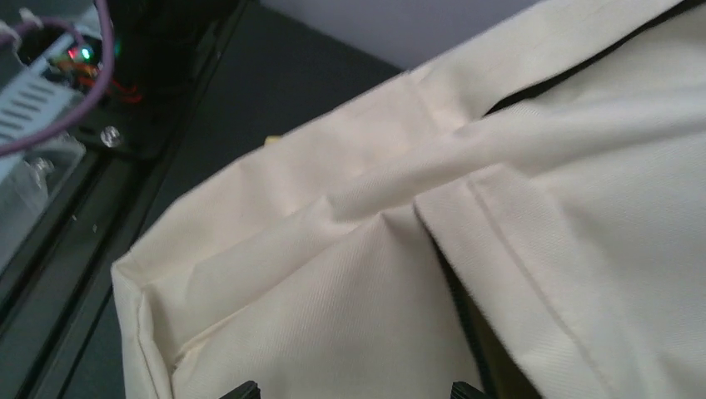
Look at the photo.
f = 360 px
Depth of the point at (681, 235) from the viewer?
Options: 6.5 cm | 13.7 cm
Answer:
13.7 cm
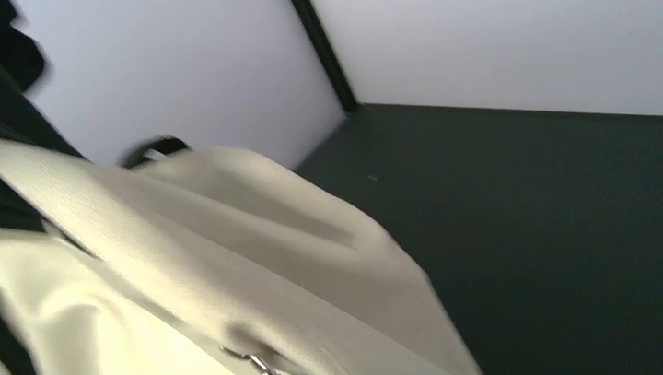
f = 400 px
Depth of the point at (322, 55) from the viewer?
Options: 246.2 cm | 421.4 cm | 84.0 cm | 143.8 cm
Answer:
84.0 cm
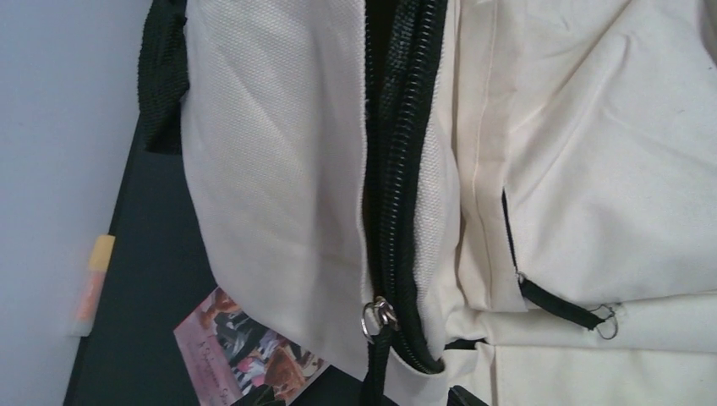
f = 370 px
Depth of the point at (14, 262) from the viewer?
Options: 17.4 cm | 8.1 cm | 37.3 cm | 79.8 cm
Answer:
37.3 cm
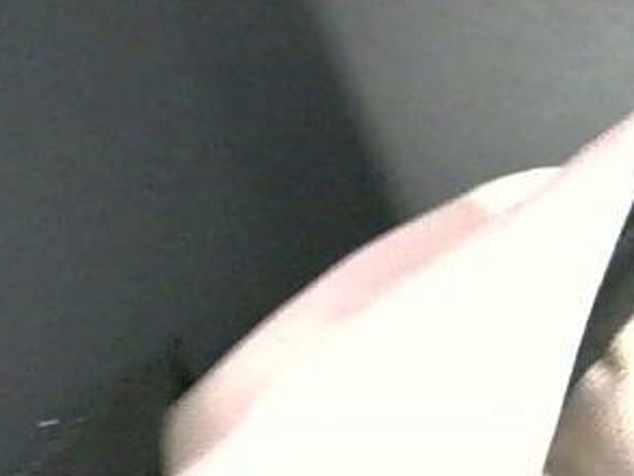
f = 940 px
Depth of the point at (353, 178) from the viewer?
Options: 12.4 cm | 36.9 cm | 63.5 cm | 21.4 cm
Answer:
21.4 cm
